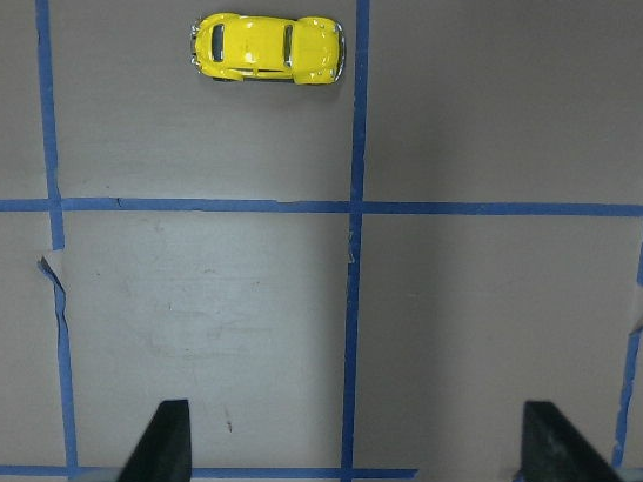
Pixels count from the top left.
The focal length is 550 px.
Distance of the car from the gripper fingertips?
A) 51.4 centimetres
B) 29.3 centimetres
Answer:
B) 29.3 centimetres
